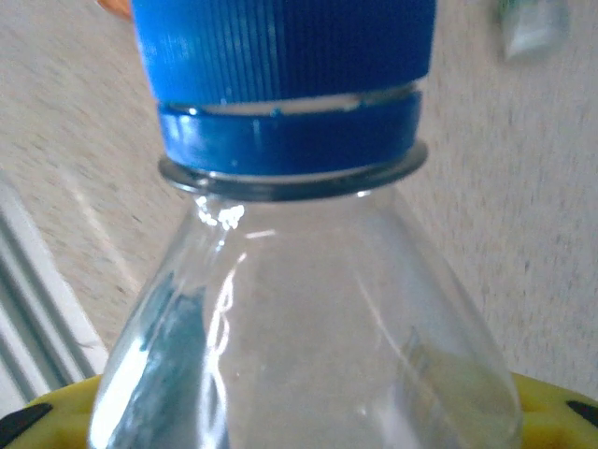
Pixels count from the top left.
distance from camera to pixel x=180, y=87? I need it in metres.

0.053 metres

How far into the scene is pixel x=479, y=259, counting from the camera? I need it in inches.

10.4 inches

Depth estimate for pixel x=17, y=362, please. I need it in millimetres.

249 millimetres

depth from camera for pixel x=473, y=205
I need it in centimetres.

26.8 centimetres

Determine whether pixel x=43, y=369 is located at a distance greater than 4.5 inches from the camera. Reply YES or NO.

YES

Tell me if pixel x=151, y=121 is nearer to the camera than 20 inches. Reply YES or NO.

YES

